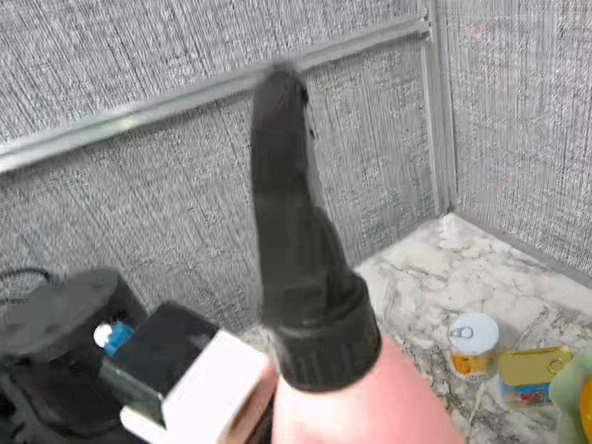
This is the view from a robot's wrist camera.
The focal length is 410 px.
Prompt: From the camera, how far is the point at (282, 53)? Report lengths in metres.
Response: approx. 0.720 metres

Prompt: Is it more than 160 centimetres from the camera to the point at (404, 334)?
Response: no

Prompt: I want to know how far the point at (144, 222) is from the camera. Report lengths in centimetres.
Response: approx. 73.3 centimetres

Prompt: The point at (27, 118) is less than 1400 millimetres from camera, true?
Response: yes

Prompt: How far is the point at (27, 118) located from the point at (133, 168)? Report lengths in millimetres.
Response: approx. 130 millimetres

